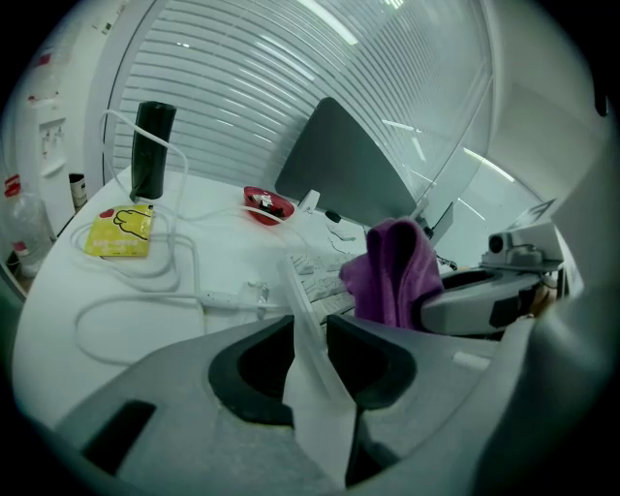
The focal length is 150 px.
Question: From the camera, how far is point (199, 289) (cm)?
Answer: 10.4

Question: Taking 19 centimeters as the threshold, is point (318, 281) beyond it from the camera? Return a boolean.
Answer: False

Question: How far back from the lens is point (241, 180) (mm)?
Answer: 311

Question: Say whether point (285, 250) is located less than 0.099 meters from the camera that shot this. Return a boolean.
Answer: False

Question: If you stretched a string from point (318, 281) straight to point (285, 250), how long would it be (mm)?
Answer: 100

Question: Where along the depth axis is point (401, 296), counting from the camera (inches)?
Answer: 3.1

